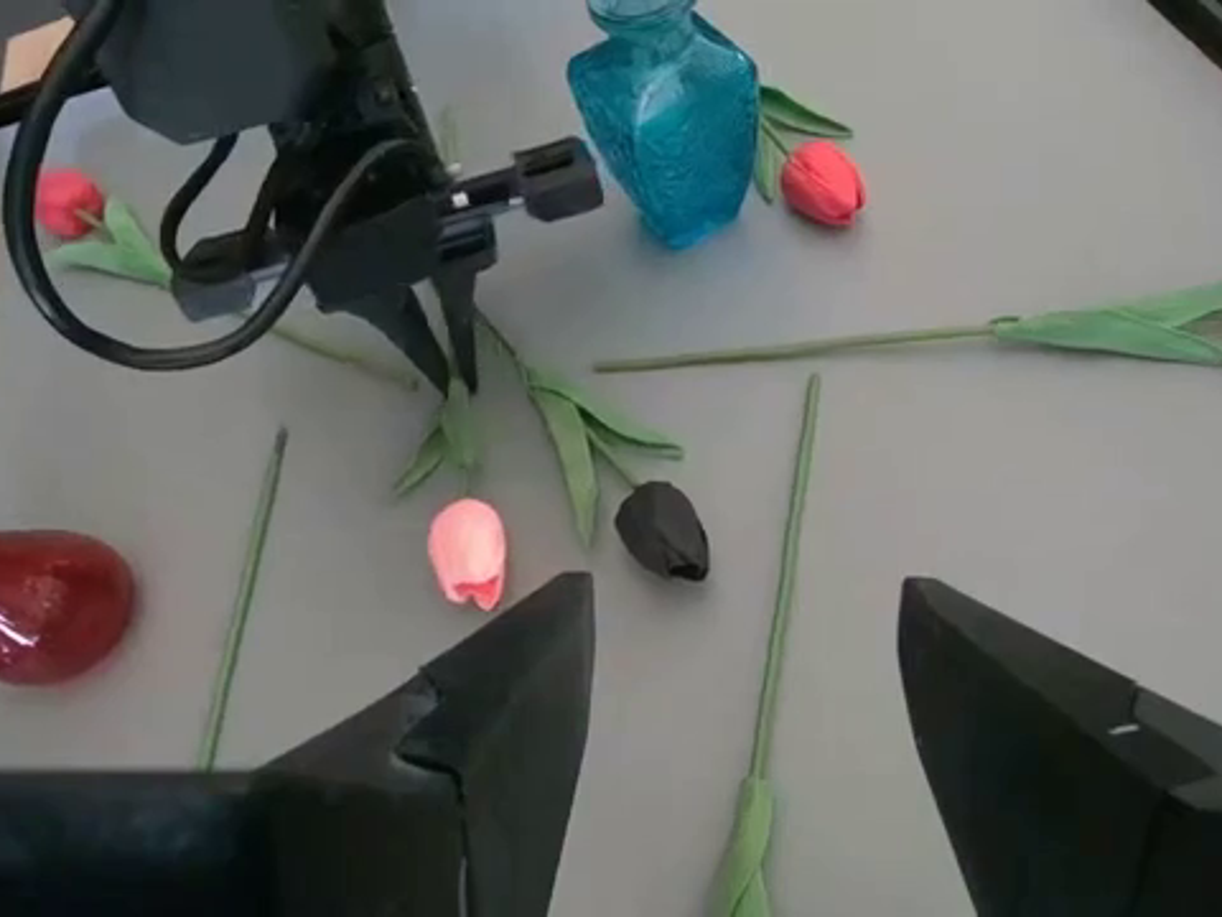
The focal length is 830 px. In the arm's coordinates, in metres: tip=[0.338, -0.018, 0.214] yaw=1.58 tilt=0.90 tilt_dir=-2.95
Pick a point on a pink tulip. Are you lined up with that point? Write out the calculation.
Pink tulip: pixel (464, 551)
Going straight down, the gripper lands at: (842, 813)
Error right in the picture: about -0.142 m
Error up in the picture: about 0.098 m
Picture right, in the arm's axes = (cos(yaw), sin(yaw)) = (cos(1.58), sin(1.58)) = (-0.009, 1.000)
Picture up, in the arm's axes = (-sin(yaw), cos(yaw)) = (-1.000, -0.009)
Move = error right * picture right + error up * picture up = -0.142 * (-0.009, 1.000) + 0.098 * (-1.000, -0.009) = (-0.097, -0.143) m
Goal = tip + move = (0.338, -0.018) + (-0.097, -0.143) = (0.241, -0.161) m
Distance to move = sqrt((-0.097)^2 + (-0.143)^2) = 0.173 m
Lined up (within 0.02 m)? 0.173 >= 0.02, so no
